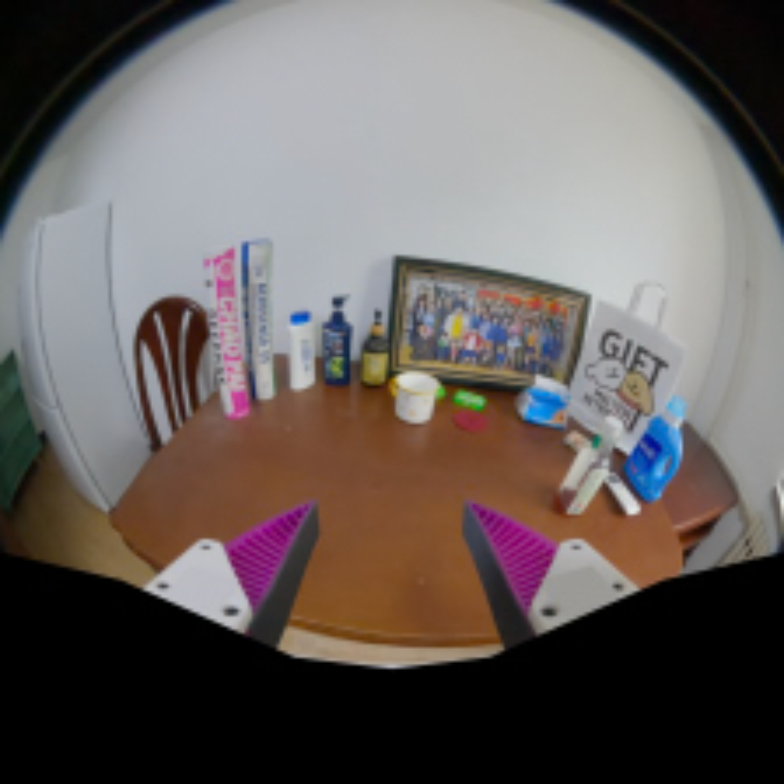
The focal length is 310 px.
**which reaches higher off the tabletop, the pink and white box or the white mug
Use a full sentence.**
Of the pink and white box and the white mug, the pink and white box is taller.

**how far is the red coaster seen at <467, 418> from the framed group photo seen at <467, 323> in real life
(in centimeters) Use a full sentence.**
From the framed group photo seen at <467, 323> to the red coaster seen at <467, 418> it is 27.1 centimetres.

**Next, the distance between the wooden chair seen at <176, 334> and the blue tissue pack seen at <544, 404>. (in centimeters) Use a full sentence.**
The 3D distance between the wooden chair seen at <176, 334> and the blue tissue pack seen at <544, 404> comes to 120.9 centimetres.

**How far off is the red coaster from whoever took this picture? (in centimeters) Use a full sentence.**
The red coaster sits 74.5 centimetres from the camera.

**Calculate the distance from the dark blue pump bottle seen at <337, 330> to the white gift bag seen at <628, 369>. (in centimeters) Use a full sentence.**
The straight-line distance between the dark blue pump bottle seen at <337, 330> and the white gift bag seen at <628, 369> is 75.7 centimetres.

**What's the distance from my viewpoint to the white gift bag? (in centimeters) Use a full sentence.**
The image puts the white gift bag at a depth of 60.9 centimetres.

